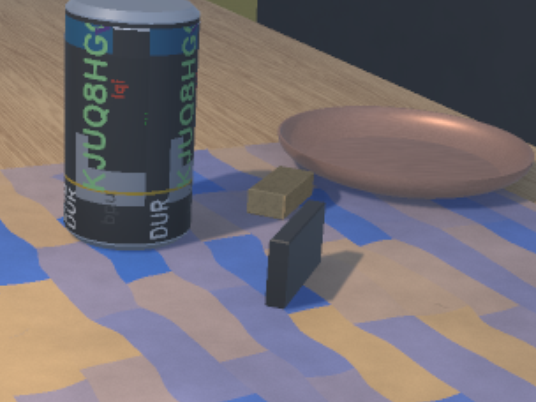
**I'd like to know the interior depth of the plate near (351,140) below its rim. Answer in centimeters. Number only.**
1.7

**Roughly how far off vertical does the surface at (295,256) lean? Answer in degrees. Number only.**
0

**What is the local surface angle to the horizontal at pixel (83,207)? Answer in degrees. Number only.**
90

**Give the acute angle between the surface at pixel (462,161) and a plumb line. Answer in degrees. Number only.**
90

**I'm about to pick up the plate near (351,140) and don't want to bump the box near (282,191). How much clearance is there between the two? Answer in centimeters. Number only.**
0.6

